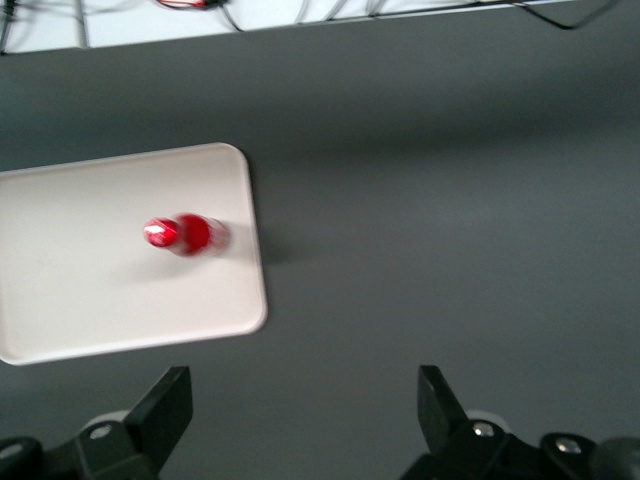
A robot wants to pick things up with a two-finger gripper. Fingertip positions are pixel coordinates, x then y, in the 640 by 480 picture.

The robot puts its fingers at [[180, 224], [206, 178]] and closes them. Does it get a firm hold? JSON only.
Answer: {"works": false, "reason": "finger_hits_object"}

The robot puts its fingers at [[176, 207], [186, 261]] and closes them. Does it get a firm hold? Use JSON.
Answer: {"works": true}

